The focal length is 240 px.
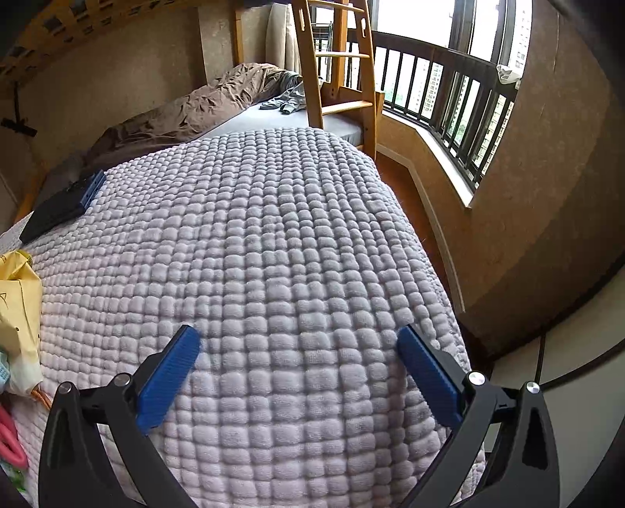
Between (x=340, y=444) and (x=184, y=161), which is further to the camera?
(x=184, y=161)

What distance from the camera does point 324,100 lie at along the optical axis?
1.22 meters

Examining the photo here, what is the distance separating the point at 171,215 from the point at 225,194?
0.133ft

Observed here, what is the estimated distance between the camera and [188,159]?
7.65 inches

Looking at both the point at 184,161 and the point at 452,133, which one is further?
the point at 452,133

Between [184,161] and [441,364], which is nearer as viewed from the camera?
[441,364]

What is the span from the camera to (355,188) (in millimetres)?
160

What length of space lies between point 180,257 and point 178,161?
12.5cm

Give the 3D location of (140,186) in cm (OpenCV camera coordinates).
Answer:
(-14.3, -7.1, 17.4)

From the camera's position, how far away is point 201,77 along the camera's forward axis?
4.952 feet

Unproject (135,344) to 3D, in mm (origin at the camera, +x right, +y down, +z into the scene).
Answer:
(-82, 39, 95)

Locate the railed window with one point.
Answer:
[449,86]

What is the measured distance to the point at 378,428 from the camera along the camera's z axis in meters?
0.08

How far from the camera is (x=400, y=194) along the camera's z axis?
1532 mm

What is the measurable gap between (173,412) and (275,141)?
0.22 m

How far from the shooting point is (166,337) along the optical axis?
3.89 inches

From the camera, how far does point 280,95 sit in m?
1.41

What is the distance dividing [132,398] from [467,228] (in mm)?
1254
